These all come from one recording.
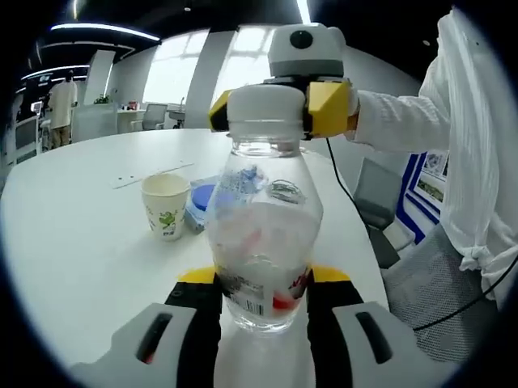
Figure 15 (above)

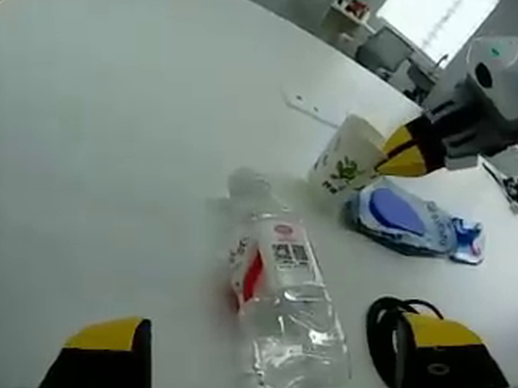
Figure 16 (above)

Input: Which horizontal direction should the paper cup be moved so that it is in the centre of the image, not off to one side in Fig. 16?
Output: Left.
